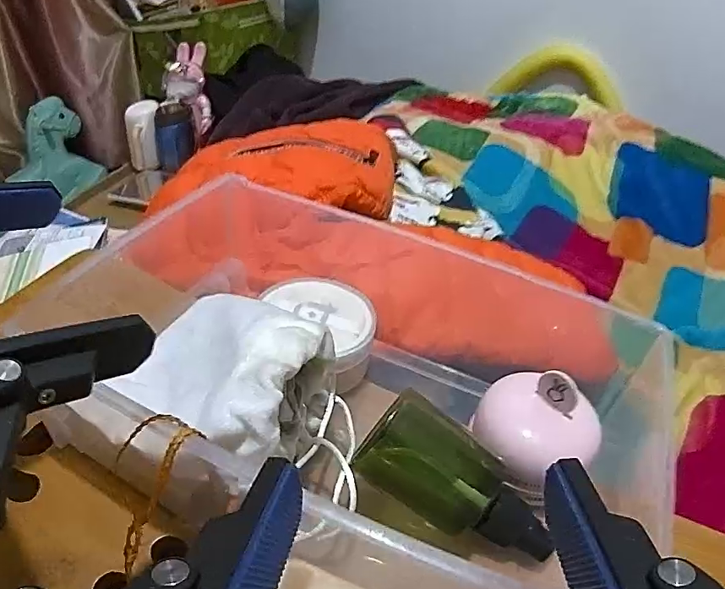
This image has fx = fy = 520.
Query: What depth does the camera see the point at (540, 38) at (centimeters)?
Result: 137.1
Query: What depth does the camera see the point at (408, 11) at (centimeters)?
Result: 153.0
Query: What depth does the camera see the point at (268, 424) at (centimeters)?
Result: 17.5
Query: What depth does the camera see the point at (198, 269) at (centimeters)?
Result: 29.2
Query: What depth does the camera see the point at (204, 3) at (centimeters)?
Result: 141.7
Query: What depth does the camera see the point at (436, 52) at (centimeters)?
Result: 157.6
